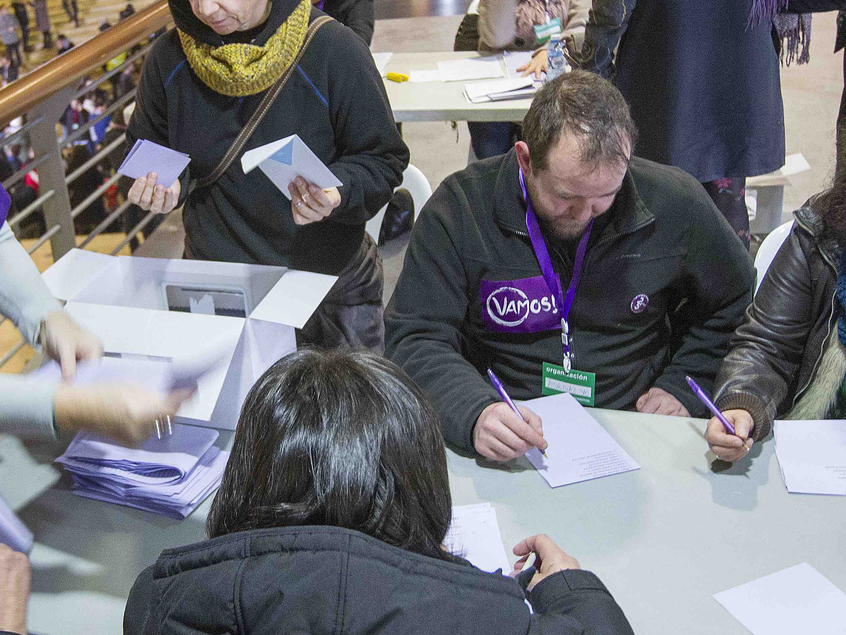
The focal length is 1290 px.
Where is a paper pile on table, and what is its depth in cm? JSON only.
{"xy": [149, 469], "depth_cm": 189.0}
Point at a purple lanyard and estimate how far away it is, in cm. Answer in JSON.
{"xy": [552, 271], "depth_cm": 223.8}
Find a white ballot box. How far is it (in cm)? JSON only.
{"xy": [191, 318], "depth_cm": 188.8}
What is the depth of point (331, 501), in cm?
135.6
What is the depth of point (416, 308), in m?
2.311
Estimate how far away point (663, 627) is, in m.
1.639
